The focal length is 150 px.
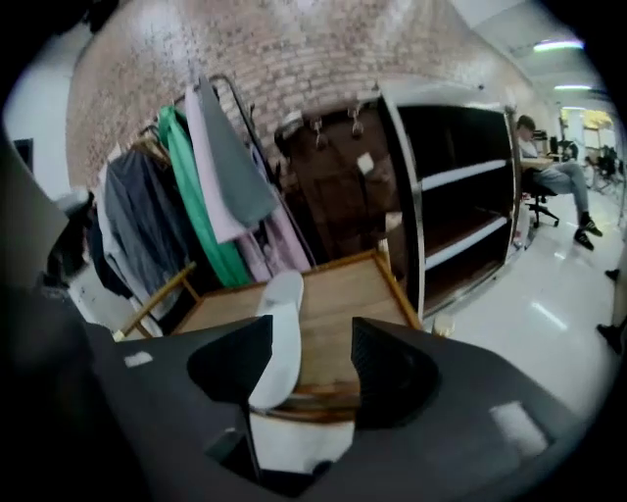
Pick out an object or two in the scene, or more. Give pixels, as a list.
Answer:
- slipper (277, 334)

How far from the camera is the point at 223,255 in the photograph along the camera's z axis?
0.417 meters

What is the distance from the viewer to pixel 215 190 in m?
0.322

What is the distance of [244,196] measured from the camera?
33.0 cm

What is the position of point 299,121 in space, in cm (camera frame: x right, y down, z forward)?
(-3.7, -32.3, 30.6)

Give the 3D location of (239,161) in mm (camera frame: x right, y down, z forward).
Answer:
(-181, -214, 309)

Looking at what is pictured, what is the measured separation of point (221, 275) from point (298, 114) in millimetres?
519

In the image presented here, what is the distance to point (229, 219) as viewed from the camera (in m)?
0.349

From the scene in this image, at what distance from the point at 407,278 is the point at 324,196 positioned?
436 millimetres

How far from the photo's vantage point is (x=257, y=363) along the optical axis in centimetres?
7.2

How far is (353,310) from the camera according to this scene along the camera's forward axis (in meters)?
0.254

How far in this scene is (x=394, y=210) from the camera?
0.401 m

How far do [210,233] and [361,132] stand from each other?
517 millimetres

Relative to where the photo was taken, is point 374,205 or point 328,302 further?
point 374,205

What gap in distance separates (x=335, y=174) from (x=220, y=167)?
29.9cm

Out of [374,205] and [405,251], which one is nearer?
[374,205]

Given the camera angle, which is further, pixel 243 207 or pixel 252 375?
pixel 243 207

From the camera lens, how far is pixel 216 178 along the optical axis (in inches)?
12.41
